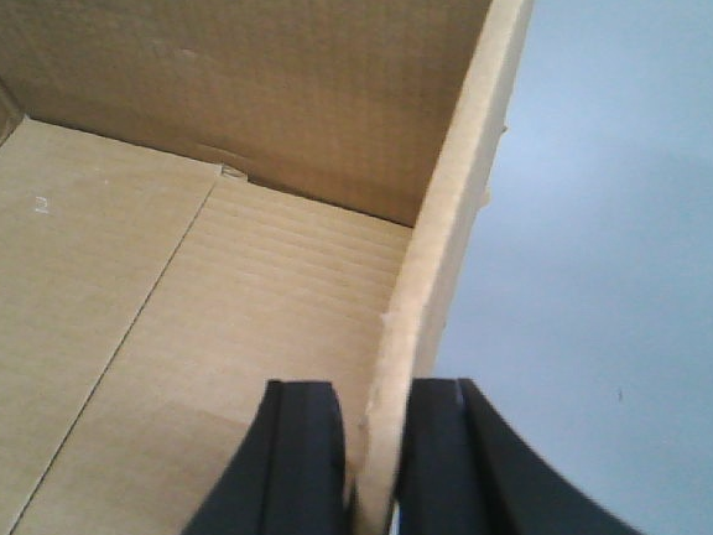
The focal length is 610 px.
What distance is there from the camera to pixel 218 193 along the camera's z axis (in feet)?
1.162

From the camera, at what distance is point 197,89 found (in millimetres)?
309

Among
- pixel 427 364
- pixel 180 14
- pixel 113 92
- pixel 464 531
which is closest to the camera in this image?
pixel 464 531

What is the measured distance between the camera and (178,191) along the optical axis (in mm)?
357

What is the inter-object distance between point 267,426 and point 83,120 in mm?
332

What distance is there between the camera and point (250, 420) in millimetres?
291

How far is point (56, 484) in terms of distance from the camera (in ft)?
0.931

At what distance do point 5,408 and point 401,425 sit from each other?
27.7 centimetres

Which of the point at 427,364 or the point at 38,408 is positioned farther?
the point at 38,408

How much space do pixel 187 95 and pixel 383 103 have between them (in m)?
0.111

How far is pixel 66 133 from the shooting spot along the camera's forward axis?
379 millimetres

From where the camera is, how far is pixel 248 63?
0.282 metres

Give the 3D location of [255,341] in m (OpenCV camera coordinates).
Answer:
(-0.051, 0.037, 0.312)

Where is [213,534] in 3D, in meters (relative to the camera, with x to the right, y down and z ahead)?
(-0.016, 0.030, 0.071)

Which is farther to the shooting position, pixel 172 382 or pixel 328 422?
pixel 172 382

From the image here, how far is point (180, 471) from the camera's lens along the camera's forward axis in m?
0.283

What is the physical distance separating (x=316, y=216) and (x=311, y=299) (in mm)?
51

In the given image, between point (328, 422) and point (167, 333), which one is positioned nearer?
point (328, 422)

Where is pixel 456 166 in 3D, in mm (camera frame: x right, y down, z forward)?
(17, -18, 106)

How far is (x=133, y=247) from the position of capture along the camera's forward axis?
341mm

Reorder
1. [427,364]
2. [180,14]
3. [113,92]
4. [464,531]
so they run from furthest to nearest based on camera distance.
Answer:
[113,92] > [180,14] > [427,364] > [464,531]

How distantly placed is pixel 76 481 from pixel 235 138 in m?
0.185
